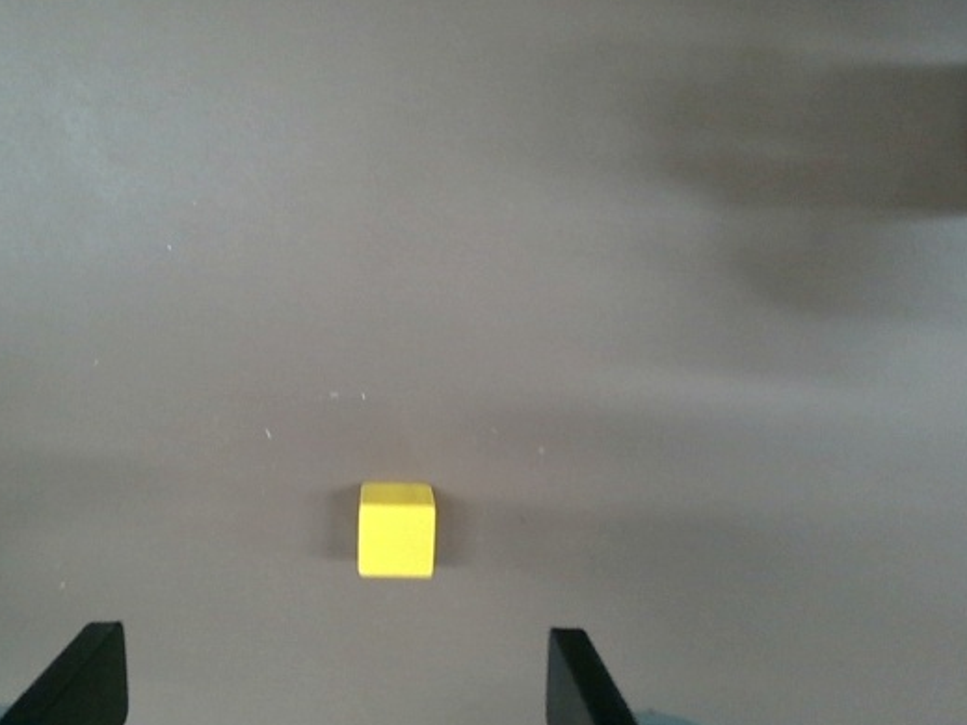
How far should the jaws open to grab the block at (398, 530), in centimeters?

5.1

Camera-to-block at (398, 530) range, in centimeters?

46.8

